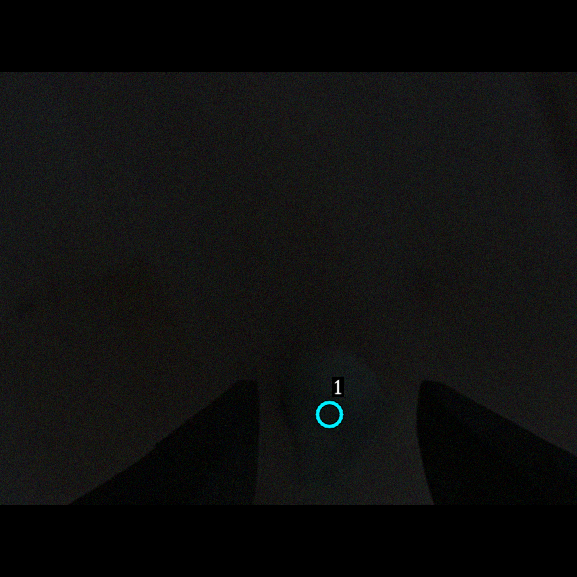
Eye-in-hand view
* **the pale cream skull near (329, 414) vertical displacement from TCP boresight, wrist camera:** Down: 0.3 centimetres
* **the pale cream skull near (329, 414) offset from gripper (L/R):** Left: 0.4 centimetres
